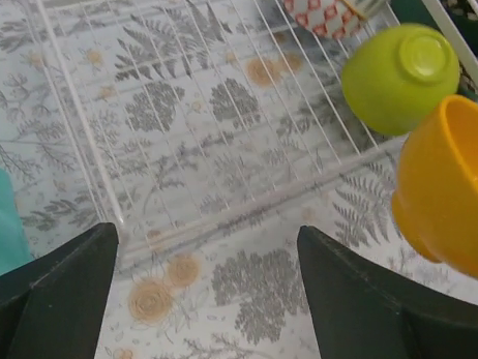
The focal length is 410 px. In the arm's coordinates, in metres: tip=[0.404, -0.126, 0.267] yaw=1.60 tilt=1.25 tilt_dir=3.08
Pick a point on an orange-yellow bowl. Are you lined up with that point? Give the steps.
Orange-yellow bowl: at (472, 191)
Spot straight below the gripper: (142, 296)
Offset right in the picture ≈ 0.124 m
Offset up in the picture ≈ 0.026 m
Picture right, in the arm's axes = (cos(yaw), sin(yaw)) = (cos(1.60), sin(1.60)) = (-0.029, 1.000)
Picture up, in the arm's axes = (-sin(yaw), cos(yaw)) = (-1.000, -0.029)
Move = offset right × picture right + offset up × picture up = 0.124 × (-0.029, 1.000) + 0.026 × (-1.000, -0.029) = (-0.030, 0.123) m
Target = tip + move = (0.404, -0.126) + (-0.030, 0.123) = (0.374, -0.003) m
Length of the move = √((-0.030)² + 0.123²) = 0.127 m
Lined up (within 0.02 m)? 0.127 ≥ 0.02, so no
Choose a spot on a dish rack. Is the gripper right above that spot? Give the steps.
Dish rack: at (205, 113)
Spot straight below the gripper: (142, 296)
Offset right in the picture ≈ 0.056 m
Offset up in the picture ≈ 0.195 m
Picture right, in the arm's axes = (cos(yaw), sin(yaw)) = (cos(1.60), sin(1.60)) = (-0.029, 1.000)
Picture up, in the arm's axes = (-sin(yaw), cos(yaw)) = (-1.000, -0.029)
Move = offset right × picture right + offset up × picture up = 0.056 × (-0.029, 1.000) + 0.195 × (-1.000, -0.029) = (-0.197, 0.050) m
Target = tip + move = (0.404, -0.126) + (-0.197, 0.050) = (0.207, -0.076) m
Length of the move = √((-0.197)² + 0.050²) = 0.203 m
Lined up (within 0.02 m)? 0.203 ≥ 0.02, so no
